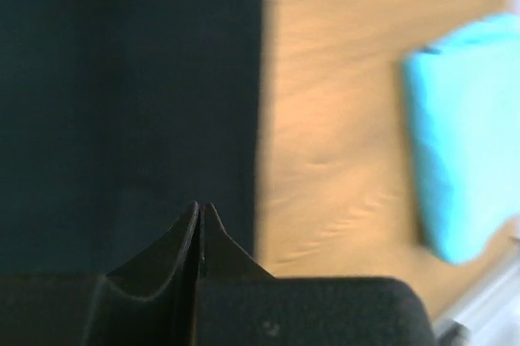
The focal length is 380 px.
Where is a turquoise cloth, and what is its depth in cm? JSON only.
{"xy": [460, 79], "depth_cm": 37.2}
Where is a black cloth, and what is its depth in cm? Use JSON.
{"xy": [83, 61], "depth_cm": 21.0}
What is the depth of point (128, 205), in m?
0.23
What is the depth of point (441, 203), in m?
0.39
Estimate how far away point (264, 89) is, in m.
0.28
